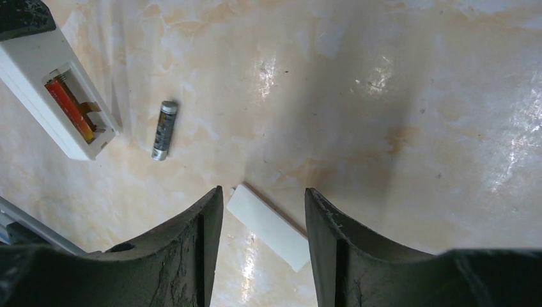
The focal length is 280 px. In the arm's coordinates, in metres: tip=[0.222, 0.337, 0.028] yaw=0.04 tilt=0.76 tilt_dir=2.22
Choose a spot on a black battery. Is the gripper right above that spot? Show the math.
Black battery: at (164, 130)
Spot straight below the gripper: (276, 184)
Offset right in the image ≈ -0.080 m
Offset up in the image ≈ 0.026 m
Image right, in the arm's axes = (cos(yaw), sin(yaw)) = (cos(0.04), sin(0.04)) = (0.999, 0.040)
Image up, in the arm's axes = (-sin(yaw), cos(yaw)) = (-0.040, 0.999)
Move = offset right · image right + offset up · image up = -0.080 · (0.999, 0.040) + 0.026 · (-0.040, 0.999) = (-0.081, 0.023) m
New position = tip + move = (0.222, 0.337) + (-0.081, 0.023) = (0.141, 0.360) m
Distance to move = √((-0.081)² + 0.023²) = 0.084 m
Lined up (within 0.02 m)? 0.084 ≥ 0.02, so no
